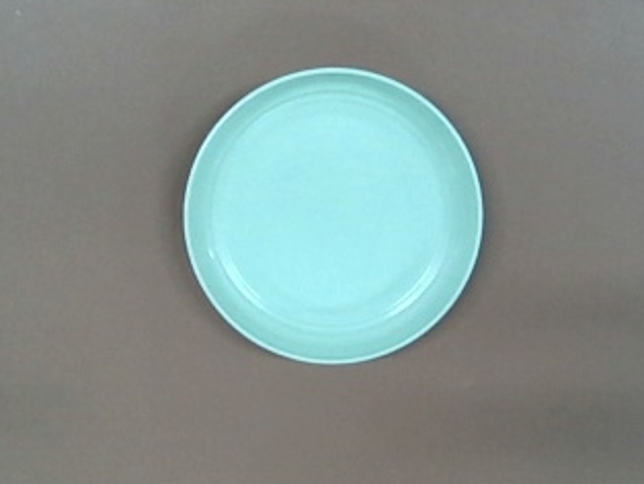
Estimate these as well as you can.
In this picture, how far from the camera is the surface at (388, 249)?
55.4 centimeters.
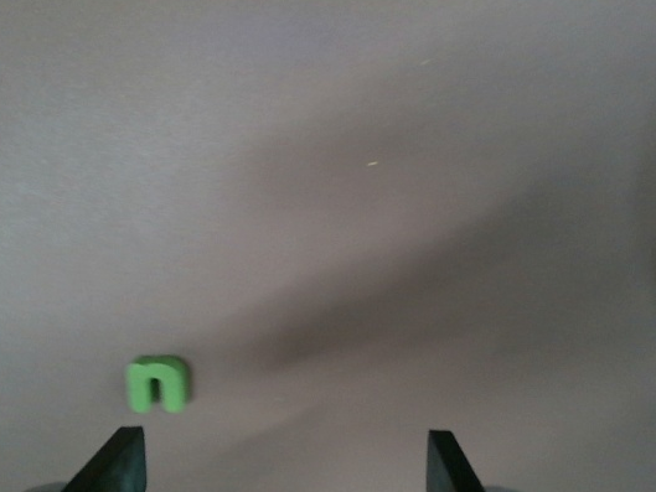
In this picture, how far from the camera is the surface at (75, 48)?
18.5 centimeters.
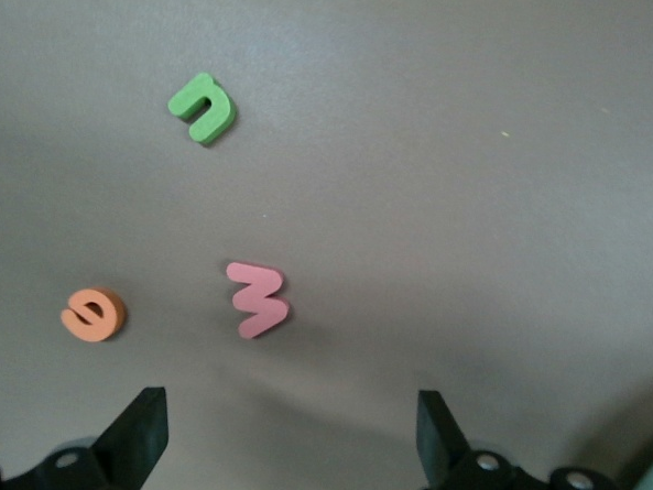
In this picture, how far from the camera is the surface at (94, 205)?
20.1 centimeters.
